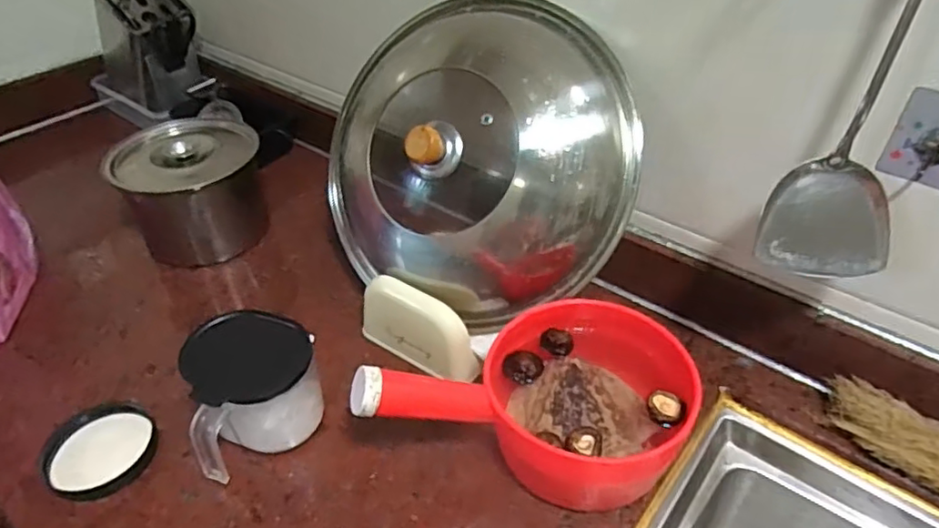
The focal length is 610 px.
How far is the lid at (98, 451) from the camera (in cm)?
56.2
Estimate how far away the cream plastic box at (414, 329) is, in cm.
61.6
